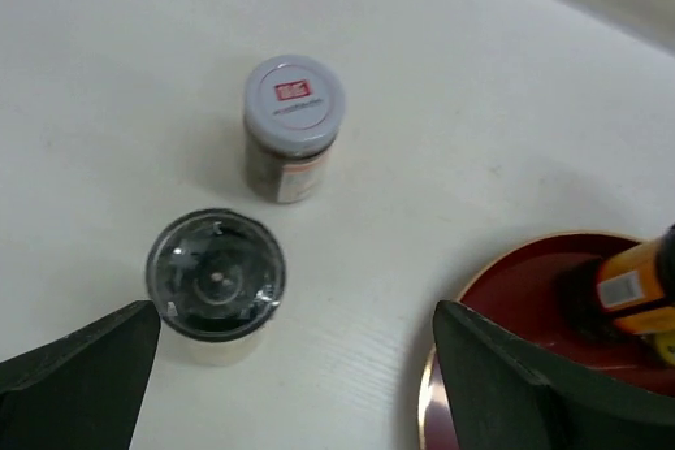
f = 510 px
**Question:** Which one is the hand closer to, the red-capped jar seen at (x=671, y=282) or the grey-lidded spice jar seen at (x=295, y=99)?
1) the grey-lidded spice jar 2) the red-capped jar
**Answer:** 1

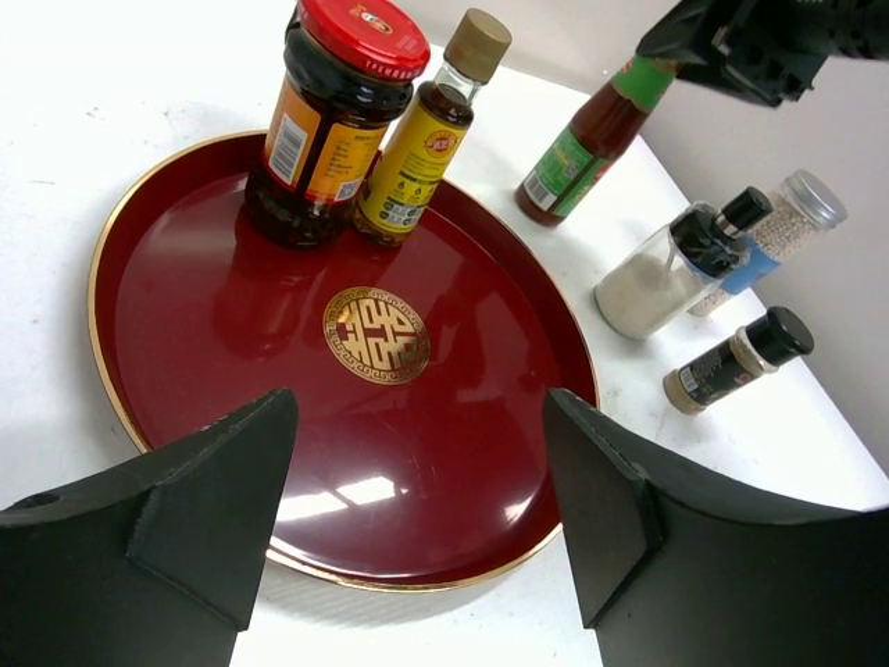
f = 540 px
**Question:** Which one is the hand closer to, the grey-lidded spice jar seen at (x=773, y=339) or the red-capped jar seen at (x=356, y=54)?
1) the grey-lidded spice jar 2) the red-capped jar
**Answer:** 2

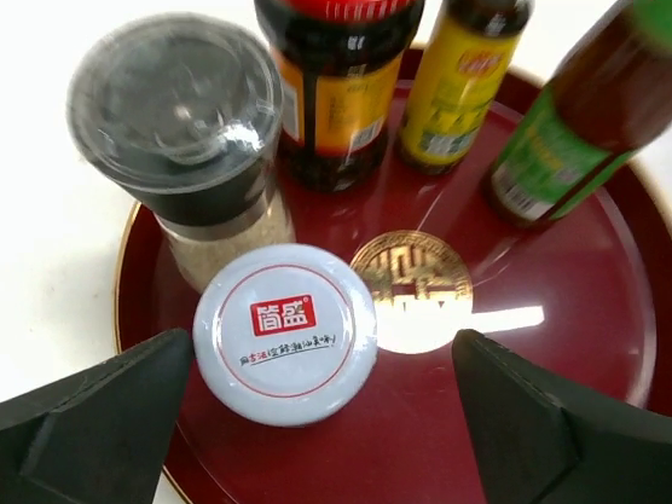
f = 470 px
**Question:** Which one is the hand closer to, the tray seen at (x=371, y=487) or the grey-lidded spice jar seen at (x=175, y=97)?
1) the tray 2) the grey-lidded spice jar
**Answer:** 2

